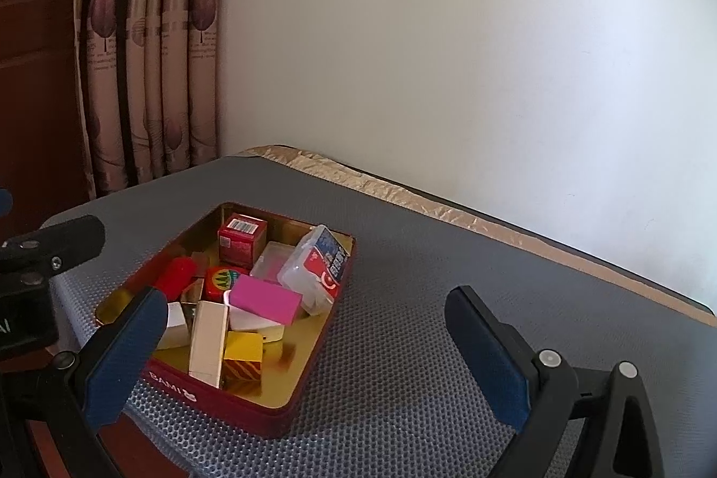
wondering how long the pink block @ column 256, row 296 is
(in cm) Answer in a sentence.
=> At its longest, the pink block @ column 256, row 296 measures roughly 6.0 cm.
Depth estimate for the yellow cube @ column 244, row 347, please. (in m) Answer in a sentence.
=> Looking through the camera, the yellow cube @ column 244, row 347 is about 0.235 m away.
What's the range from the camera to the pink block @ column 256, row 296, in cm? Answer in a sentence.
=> The estimated depth of the pink block @ column 256, row 296 from the camera is 27.6 cm.
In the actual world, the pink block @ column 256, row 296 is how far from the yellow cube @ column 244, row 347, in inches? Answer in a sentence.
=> The vector from the pink block @ column 256, row 296 to the yellow cube @ column 244, row 347 has a length of 2.0 in.
